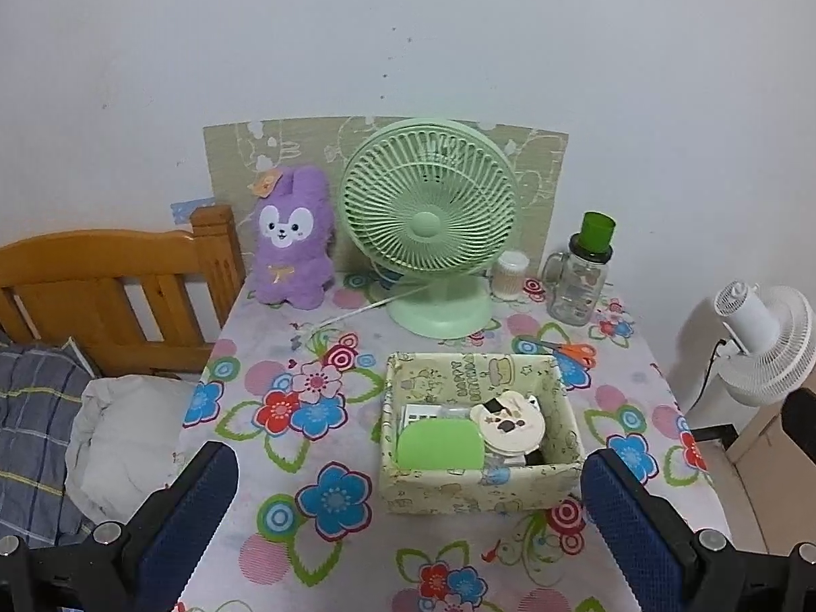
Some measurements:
<question>In image coordinates where x increases rightward, what sign, negative or positive, does the horizontal displacement from the white fan @ (763, 325) to the green desk fan @ (426, 201) have?
(A) positive
(B) negative</question>
<answer>B</answer>
<question>Reading the image line by line, starting at the top like a page of text, which of the white fan @ (763, 325) or the green desk fan @ (426, 201) comes later?
(A) the white fan
(B) the green desk fan</question>
<answer>A</answer>
